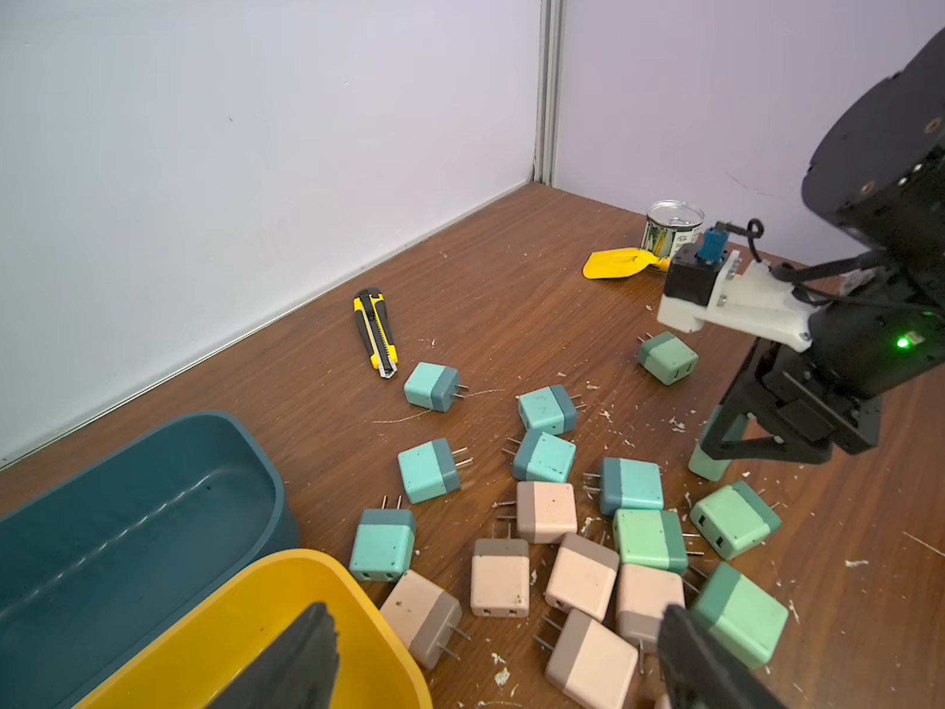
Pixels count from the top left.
Which item is farther from the fingertips of the robot's gripper, the blue bin seen at column 54, row 594 or the teal plug seen at column 384, row 535? the blue bin
Pretend the robot grabs the mint green cube-shaped plastic plug seen at column 739, row 614 and brings it to the teal plug seen at column 384, row 535. Does the gripper carry it left or right in the frame? left
Determine if the teal plug seen at column 384, row 535 sits right or left of the yellow box seen at column 188, row 666 in the picture. right
In the image, going from the teal plug seen at column 384, row 535 to the yellow box seen at column 188, row 666, is the direction up or down? down
